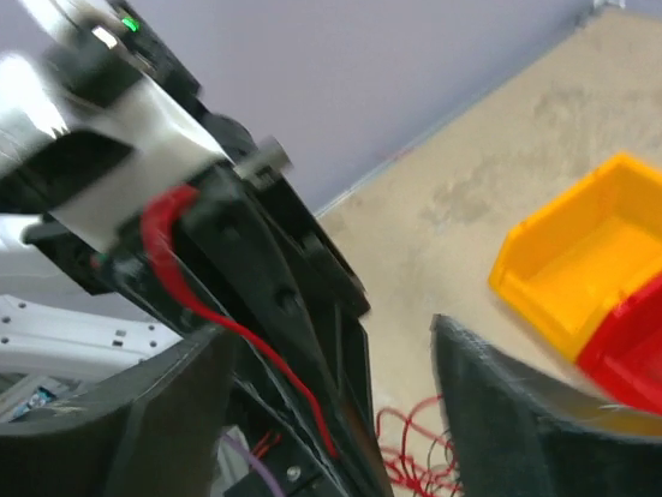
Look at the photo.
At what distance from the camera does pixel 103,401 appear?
3.1 in

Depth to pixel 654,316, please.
15.6 in

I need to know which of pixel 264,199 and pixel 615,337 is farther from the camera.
pixel 615,337

